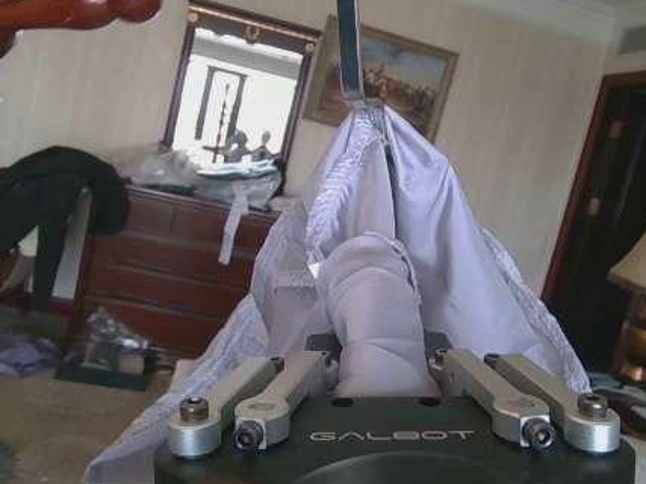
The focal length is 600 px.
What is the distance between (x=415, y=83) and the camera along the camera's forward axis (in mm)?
3494

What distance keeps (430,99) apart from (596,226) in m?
1.327

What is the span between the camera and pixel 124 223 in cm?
295.7

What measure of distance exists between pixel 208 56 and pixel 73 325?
5.187ft

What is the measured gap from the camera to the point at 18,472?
2079mm

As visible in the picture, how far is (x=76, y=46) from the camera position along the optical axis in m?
3.209

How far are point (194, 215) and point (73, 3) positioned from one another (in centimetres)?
268.9

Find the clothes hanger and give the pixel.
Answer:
(348, 5)

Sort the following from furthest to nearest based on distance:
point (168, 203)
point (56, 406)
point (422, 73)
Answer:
point (422, 73), point (168, 203), point (56, 406)

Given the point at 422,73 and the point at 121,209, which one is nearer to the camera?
the point at 121,209

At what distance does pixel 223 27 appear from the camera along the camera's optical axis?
10.631 ft

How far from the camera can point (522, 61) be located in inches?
140.33

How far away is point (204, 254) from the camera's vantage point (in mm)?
3049

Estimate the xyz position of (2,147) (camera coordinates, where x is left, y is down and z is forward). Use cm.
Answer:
(174.6, -51.8, 326.2)

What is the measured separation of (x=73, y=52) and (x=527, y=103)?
2.663m

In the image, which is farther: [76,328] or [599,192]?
[599,192]

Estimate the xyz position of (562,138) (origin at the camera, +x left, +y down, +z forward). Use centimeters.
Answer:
(-151.8, -65.8, 369.3)

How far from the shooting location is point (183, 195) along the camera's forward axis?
3030mm
